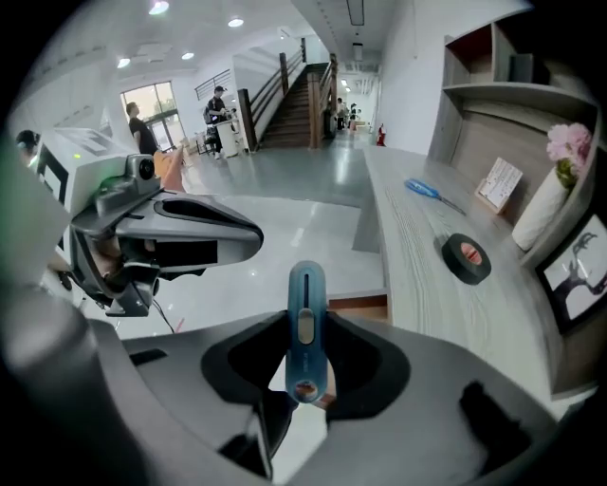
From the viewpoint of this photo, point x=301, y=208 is 114 centimeters away.
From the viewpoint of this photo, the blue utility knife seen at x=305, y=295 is 10 centimeters away.
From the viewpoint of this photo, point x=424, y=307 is 11 centimeters away.
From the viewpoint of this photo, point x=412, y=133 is 100 centimeters away.
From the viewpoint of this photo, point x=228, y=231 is 9 centimeters away.
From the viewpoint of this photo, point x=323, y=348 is 9 centimeters away.
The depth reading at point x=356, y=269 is 97 centimeters.
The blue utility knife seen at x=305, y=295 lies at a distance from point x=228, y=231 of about 7 centimeters.
